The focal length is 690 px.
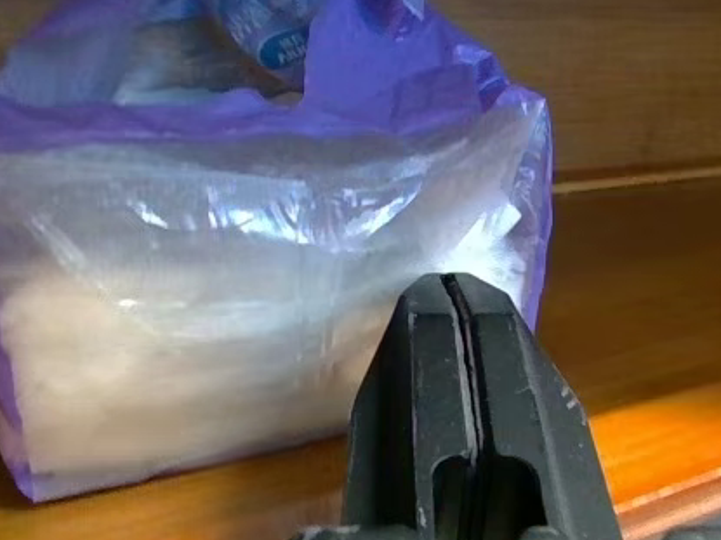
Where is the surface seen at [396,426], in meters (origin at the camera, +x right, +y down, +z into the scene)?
(0.004, 0.017, 0.074)

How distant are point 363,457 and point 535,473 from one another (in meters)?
0.019

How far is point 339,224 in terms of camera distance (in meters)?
0.110

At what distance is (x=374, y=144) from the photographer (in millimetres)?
116

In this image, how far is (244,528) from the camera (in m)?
0.105

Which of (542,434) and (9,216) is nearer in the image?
(542,434)

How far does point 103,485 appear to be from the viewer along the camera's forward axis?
0.117 meters

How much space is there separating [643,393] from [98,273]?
0.123m

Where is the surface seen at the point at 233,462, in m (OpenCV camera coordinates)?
(-0.022, 0.033, 0.120)

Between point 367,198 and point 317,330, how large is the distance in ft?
0.075

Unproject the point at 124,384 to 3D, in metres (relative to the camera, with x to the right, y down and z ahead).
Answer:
(-0.037, 0.018, 0.110)

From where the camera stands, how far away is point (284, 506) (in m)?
0.107

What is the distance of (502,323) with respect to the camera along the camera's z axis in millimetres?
92

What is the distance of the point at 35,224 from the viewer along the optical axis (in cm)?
10.0

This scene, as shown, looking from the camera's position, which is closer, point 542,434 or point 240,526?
point 542,434

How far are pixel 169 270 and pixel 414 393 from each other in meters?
0.047

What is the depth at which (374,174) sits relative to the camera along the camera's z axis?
0.113 m

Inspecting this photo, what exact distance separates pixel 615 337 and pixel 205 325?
0.124 meters

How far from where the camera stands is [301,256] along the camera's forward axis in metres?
0.108

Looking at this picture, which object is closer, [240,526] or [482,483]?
[482,483]

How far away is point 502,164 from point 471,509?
70 millimetres
